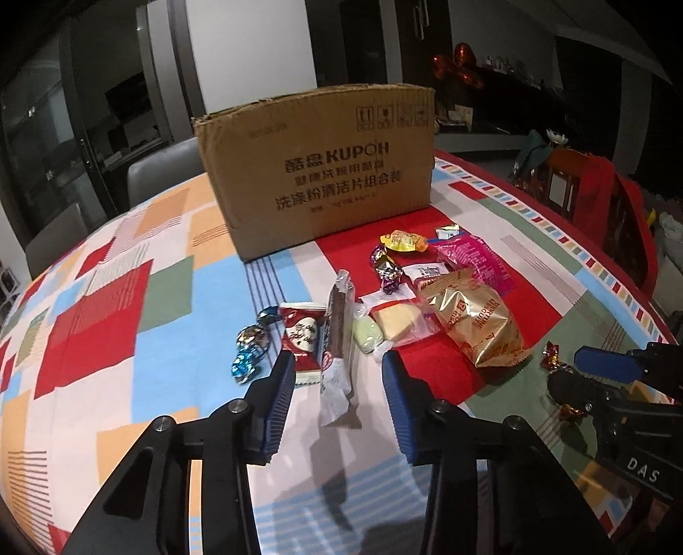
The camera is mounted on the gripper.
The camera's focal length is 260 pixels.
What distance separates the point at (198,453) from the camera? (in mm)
approximately 63 millimeters
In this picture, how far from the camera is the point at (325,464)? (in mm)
approximately 126 millimeters
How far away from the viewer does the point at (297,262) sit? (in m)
approximately 0.253 meters
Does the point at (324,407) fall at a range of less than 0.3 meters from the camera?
yes
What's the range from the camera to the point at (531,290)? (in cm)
approximately 19.5 centimeters
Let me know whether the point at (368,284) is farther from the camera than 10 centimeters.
yes
